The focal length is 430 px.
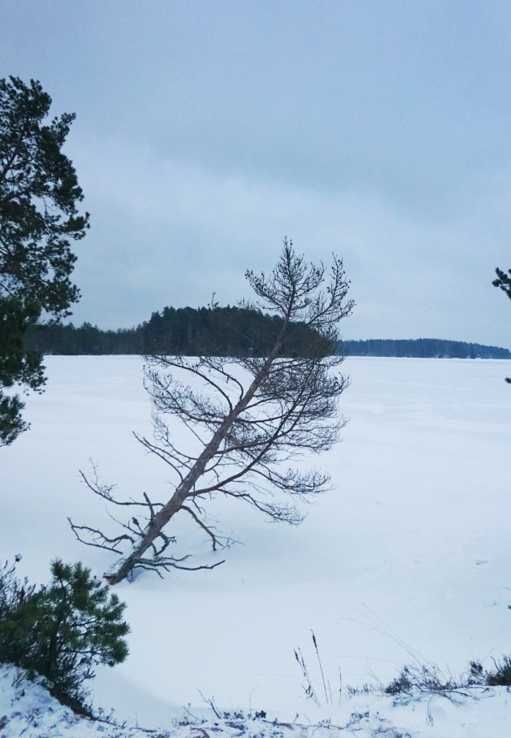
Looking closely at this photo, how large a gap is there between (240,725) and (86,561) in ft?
28.0

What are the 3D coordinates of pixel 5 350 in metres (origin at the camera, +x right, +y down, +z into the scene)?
(-2.91, -0.20, 5.18)

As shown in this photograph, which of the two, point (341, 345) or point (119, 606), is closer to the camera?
point (119, 606)

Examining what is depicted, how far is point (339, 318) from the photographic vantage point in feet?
32.7

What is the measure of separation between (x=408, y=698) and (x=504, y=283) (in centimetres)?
692

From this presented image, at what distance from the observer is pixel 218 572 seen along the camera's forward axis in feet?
34.2

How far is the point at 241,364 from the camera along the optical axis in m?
10.3

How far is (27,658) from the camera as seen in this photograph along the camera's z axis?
13.1 ft

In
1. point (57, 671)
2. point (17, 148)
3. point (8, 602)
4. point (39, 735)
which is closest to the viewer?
point (39, 735)

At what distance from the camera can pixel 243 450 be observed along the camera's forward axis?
10.5 m

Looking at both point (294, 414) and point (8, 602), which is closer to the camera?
point (8, 602)

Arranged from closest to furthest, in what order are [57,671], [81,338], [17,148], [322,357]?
1. [57,671]
2. [17,148]
3. [322,357]
4. [81,338]

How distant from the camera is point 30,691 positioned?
12.4 feet

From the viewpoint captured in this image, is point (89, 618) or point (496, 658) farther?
point (496, 658)

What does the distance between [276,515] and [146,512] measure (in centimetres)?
540

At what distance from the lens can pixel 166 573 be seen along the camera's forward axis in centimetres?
1053

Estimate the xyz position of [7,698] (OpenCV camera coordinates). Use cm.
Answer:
(-213, 284, 364)

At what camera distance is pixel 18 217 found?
7.95 meters

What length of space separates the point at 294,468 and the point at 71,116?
15.1 m

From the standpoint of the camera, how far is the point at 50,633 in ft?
12.8

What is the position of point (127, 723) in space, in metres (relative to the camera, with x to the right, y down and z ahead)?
(-1.34, 3.72, 4.37)

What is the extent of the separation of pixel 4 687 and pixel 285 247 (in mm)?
8538

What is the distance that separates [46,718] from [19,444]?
725 inches
